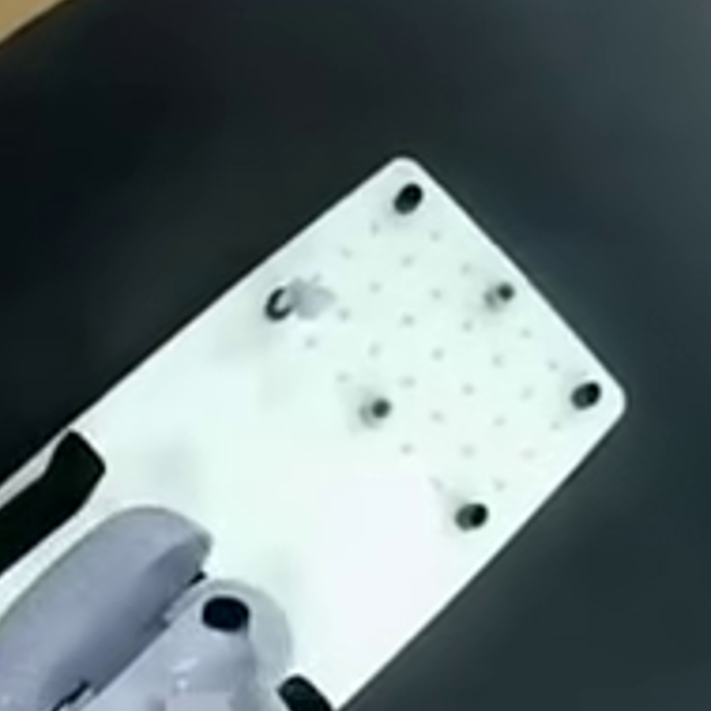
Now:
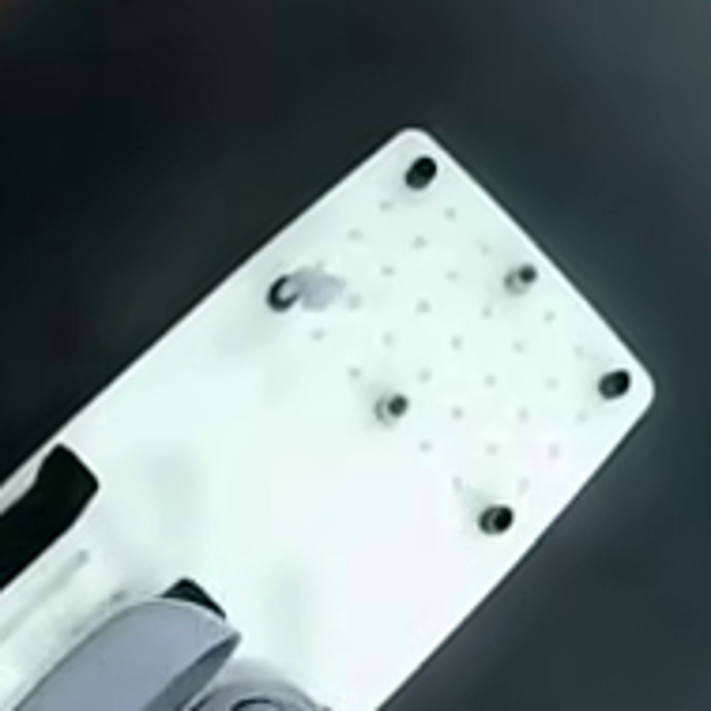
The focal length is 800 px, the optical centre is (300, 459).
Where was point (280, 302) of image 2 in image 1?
[276, 312]
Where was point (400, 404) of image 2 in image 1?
[384, 408]
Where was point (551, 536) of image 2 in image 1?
[525, 534]
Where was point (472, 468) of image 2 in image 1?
[450, 469]
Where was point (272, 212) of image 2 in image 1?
[271, 231]
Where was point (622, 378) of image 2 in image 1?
[593, 389]
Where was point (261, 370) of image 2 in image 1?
[257, 373]
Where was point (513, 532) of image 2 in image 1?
[488, 528]
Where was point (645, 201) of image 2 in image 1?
[622, 228]
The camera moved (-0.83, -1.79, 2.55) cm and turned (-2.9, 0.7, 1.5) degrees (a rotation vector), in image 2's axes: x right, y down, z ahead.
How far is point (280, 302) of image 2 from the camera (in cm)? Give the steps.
Same point in image 1: (276, 312)
Lens distortion: small
With the camera's turn undone = (276, 312) rotated by (2.9, -0.7, -1.5) degrees = (261, 270)
Shift in y = 270 - 302 = -32 px
Pixels from centre = 270 - 459 = -189 px
Depth = (focal length * move down - pixels from centre * move ahead) / shift = (800 * (-1.79) - (-189) * 2.55) / (-32) = (-1432 - (-481.95)) / (-32) = -950.05 / (-32) = 29.7 cm
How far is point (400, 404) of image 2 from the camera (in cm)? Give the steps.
Same point in image 1: (384, 408)
Lens distortion: small
With the camera's turn undone = (384, 408) rotated by (2.9, -0.7, -1.5) degrees = (373, 365)
Shift in y = 365 - 404 = -39 px
Pixels from centre = 365 - 459 = -94 px
Depth = (focal length * move down - pixels from centre * move ahead) / shift = (800 * (-1.79) - (-94) * 2.55) / (-39) = (-1432 - (-239.7)) / (-39) = -1192.3 / (-39) = 30.6 cm
